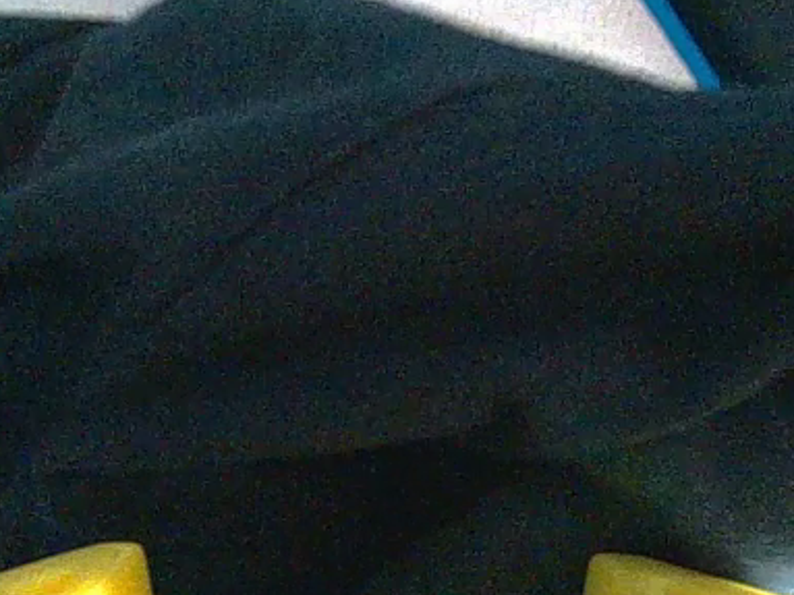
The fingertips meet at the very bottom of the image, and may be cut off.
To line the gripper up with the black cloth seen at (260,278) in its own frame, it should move 1.4 cm to the left and 2.9 cm up.
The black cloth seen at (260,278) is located 4.0 cm from the end effector's fingertips.
